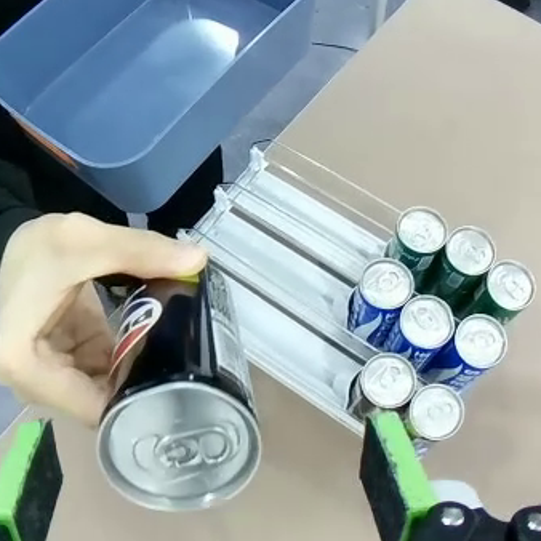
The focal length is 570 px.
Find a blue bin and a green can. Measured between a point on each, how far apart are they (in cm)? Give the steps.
Blue bin: pixel (130, 74), depth ≈ 53.4 cm
Green can: pixel (421, 231), depth ≈ 54.5 cm
Difference in the image plane ≈ 32.4 cm
Depth difference = 54.5 − 53.4 = 1.1 cm
Straight-line distance = √(difference in the image plane² + depth difference²) = √(32.4² + 1.1²) = 32.4 cm
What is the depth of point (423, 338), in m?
0.497
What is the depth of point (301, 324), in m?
0.660
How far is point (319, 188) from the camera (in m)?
0.736
